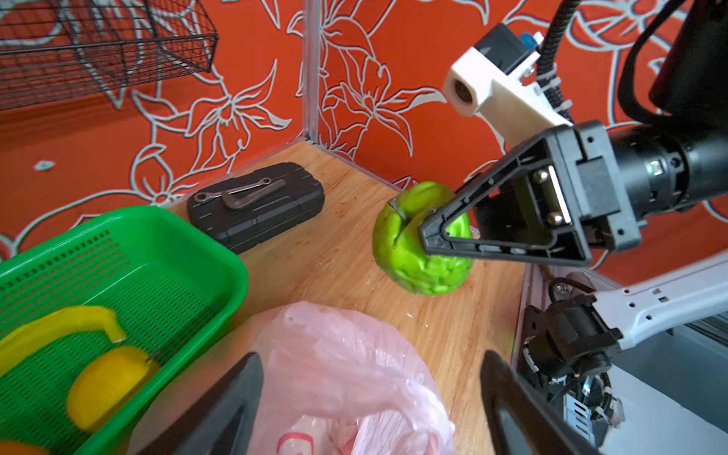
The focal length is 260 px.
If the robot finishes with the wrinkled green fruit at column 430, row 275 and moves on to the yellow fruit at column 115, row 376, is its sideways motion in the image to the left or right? Left
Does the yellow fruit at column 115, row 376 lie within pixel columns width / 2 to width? No
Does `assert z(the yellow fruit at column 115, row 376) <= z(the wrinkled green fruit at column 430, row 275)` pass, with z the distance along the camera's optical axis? No
